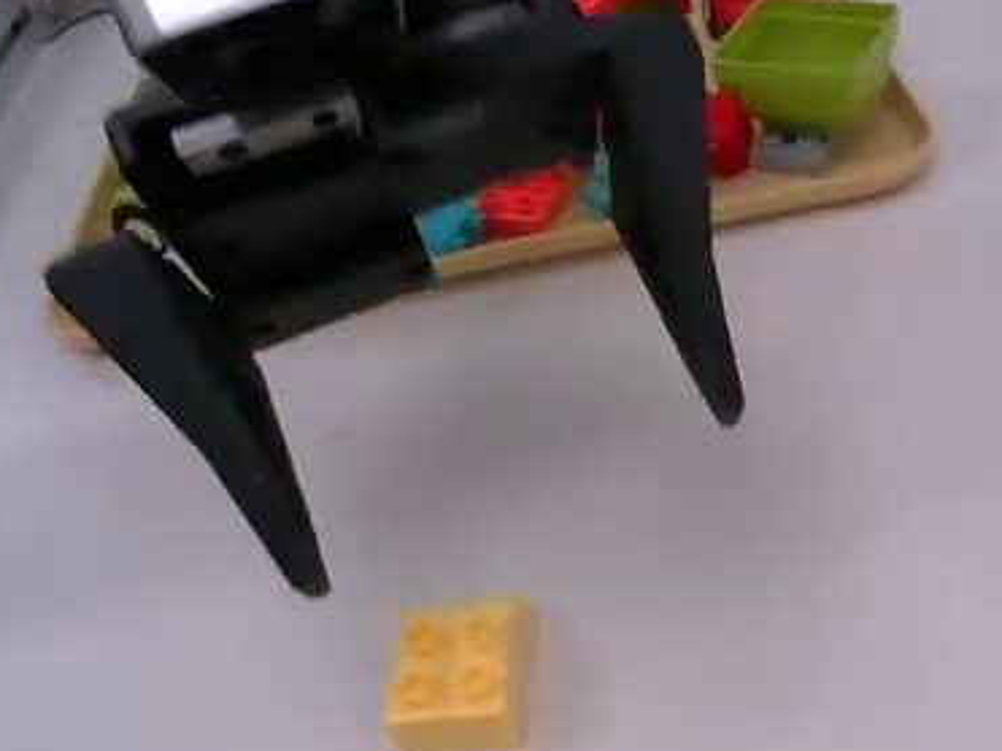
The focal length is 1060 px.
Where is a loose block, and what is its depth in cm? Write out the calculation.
Location: (463, 676)
Edges: (392, 678), (530, 678)
Apparent size = 530 - 392 = 138 px
Real size ~ 3.6 cm
Distance from the camera = focal length * real size / apparent size = 1060 * 3.6 / 138 = 27.7 cm
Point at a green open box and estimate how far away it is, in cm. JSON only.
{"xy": [808, 63], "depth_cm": 45.7}
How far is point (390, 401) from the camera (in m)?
0.386
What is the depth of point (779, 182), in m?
0.445
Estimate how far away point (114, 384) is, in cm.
41.4
